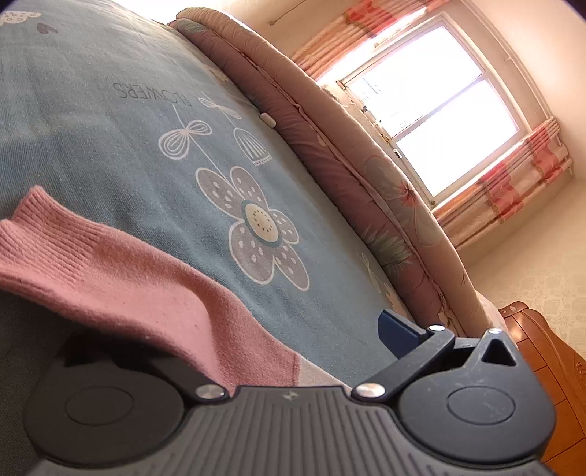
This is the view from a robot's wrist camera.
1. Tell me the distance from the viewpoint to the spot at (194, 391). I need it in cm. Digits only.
6.1
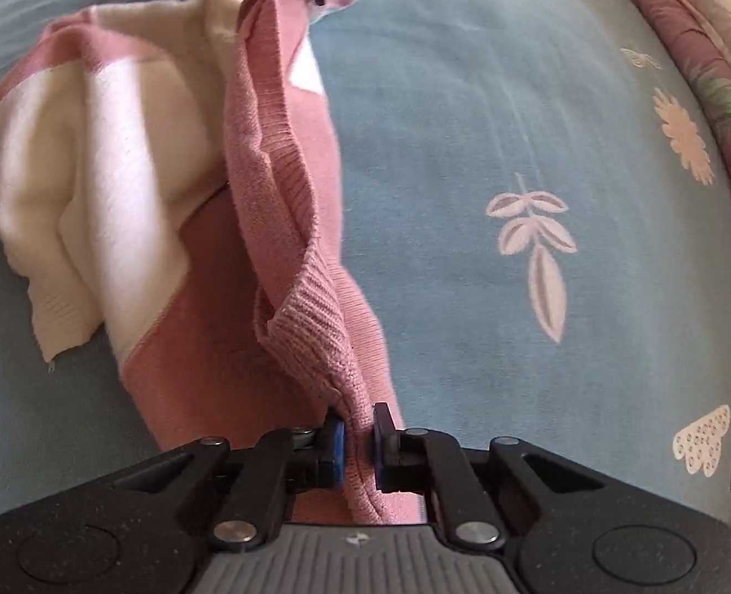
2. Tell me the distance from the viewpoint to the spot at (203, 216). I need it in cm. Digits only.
19.6
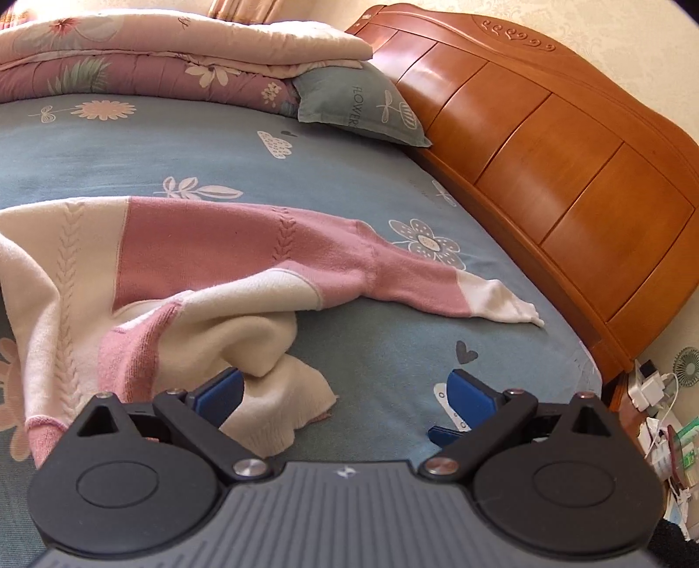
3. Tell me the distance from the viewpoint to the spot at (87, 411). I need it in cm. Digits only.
7.1
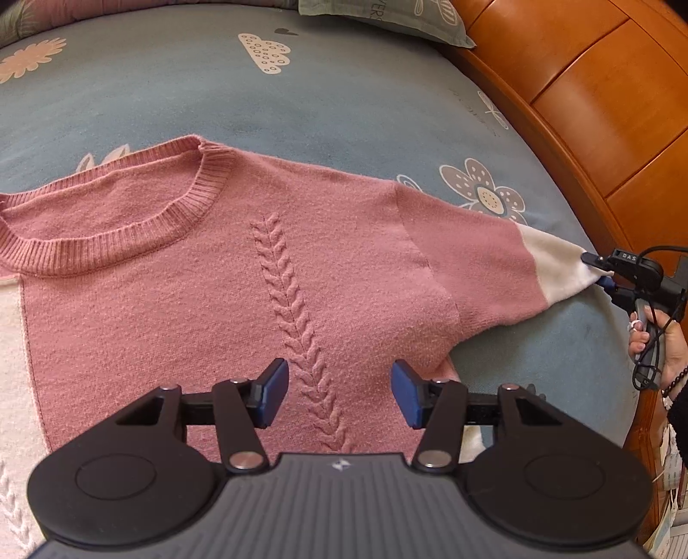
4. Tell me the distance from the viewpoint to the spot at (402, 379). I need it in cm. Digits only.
12.5
